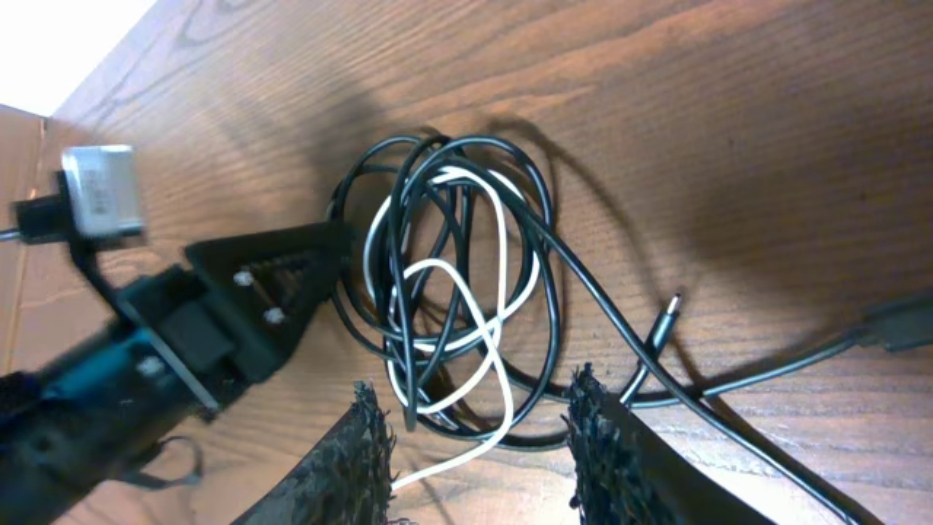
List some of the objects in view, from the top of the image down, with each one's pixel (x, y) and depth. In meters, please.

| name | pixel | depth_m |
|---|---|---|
| white cable | [449, 172] | 0.231 |
| black cable | [397, 304] | 0.259 |
| black cable | [661, 331] | 0.185 |
| white cable | [493, 356] | 0.204 |

